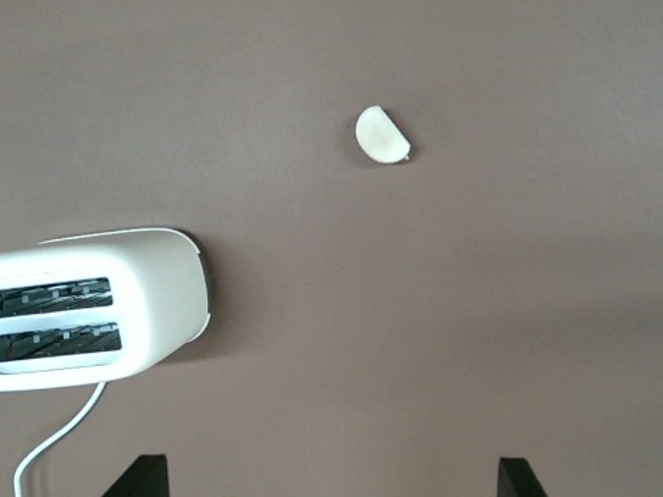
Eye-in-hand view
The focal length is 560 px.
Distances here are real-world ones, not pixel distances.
As the crow flies, pixel (443, 113) to pixel (19, 51) is 477 mm.
Pixel (499, 200) sits 609 mm from the camera.
The straight-line distance between pixel (319, 288) and pixel (386, 126) is 196 mm.
The distance separating pixel (499, 200) and pixel (241, 231) is roughly 291 mm.
